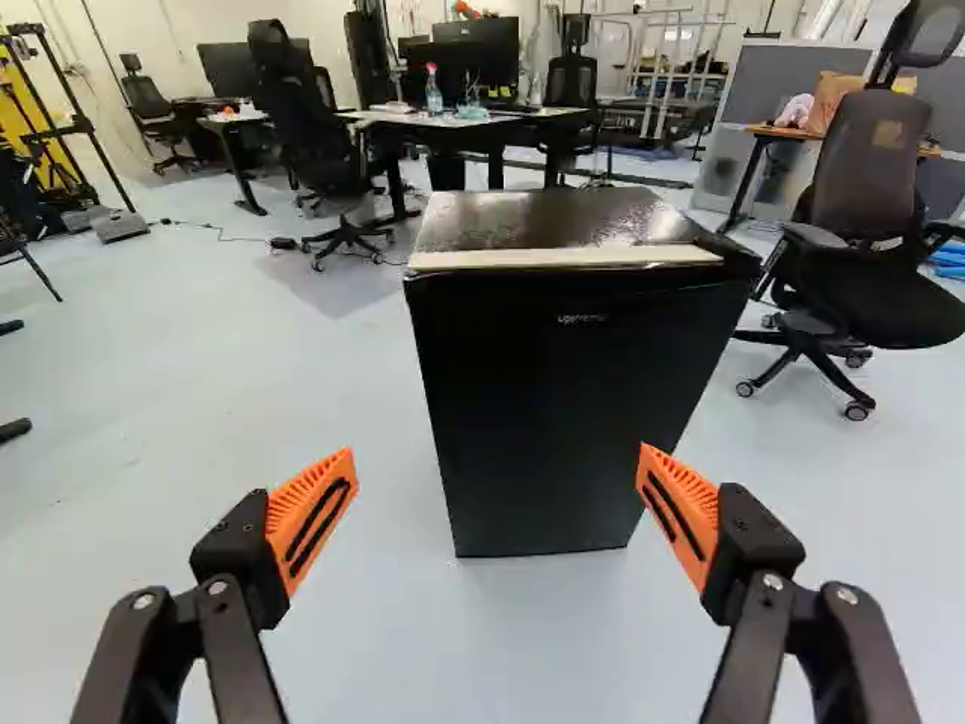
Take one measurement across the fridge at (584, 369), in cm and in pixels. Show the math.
Physical size ~ 46.1 cm
Edge pixels: (423, 376), (717, 365)
Size in pixels = sqrt((717 - 423)**2 + (376 - 365)**2) = 294 px
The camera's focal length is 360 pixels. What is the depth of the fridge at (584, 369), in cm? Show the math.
Depth = focal length * physical size / size in pixels = 360 * 46.1 / 294 = 56.4 cm
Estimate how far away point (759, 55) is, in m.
2.371
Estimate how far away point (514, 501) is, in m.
0.787
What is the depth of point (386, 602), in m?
0.873
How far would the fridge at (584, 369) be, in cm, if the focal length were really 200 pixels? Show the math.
Depth = focal length * physical size / size in pixels = 200 * 46.1 / 294 = 31.4 cm
